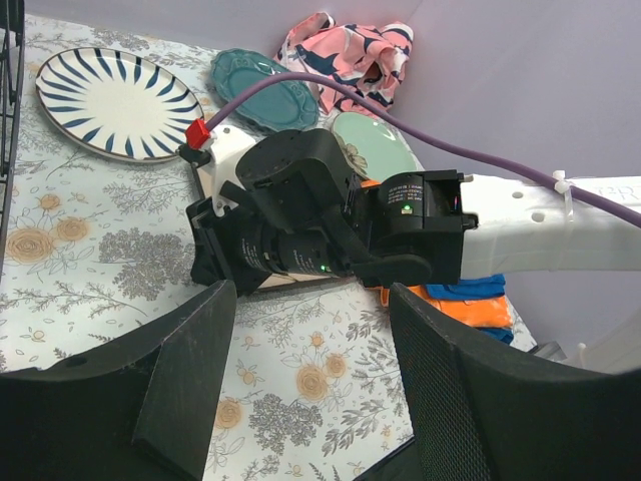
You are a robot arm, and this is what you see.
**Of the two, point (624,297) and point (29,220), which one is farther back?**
Between point (29,220) and point (624,297), the one that lies farther from the camera is point (624,297).

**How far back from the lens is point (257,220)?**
Relative to the camera, point (257,220) sits at a depth of 13.2 inches.

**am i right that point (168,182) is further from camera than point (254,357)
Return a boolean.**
True

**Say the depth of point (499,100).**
The camera is separated from point (499,100) by 29.9 inches.

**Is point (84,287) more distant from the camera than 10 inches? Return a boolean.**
True

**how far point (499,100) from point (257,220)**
Going straight from point (499,100) to point (257,220) covers 25.3 inches.

